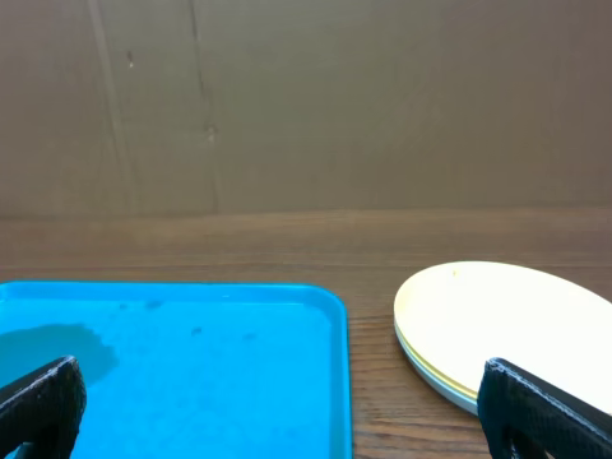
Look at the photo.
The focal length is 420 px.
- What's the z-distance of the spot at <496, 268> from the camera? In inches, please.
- Somewhere near 16.5 inches.
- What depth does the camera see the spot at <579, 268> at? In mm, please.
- It's 462 millimeters away.
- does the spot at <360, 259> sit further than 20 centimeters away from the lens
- yes
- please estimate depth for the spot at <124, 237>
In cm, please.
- Estimated at 58.4 centimeters.
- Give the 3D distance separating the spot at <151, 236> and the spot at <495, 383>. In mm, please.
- Looks like 561 millimeters.
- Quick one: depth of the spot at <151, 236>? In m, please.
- Close to 0.584 meters.
